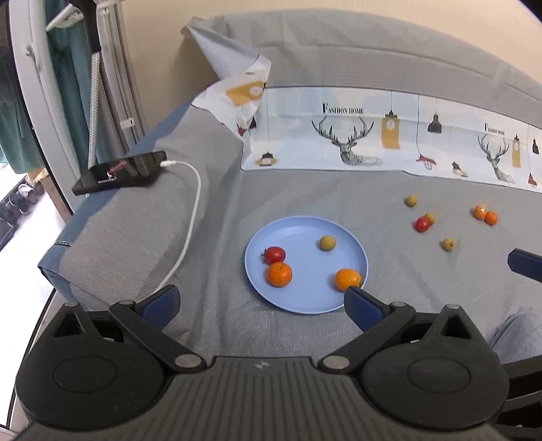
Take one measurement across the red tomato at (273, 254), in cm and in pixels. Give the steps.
Actual size ≈ 3.5 cm
Opposite edges: (263, 257), (285, 252)
Size in pixels = √((285 − 263)² + (257 − 252)²) = 23 px
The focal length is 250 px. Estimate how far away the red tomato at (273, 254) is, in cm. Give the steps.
Distance = focal length × actual size / size in pixels = 250 × 3.5 / 23 = 38.0 cm
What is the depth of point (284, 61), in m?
0.60
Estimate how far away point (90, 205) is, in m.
0.28
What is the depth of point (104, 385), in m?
0.04
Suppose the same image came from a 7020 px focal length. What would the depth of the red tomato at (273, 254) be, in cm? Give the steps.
Distance = focal length × actual size / size in pixels = 7020 × 3.5 / 23 = 1068.3 cm
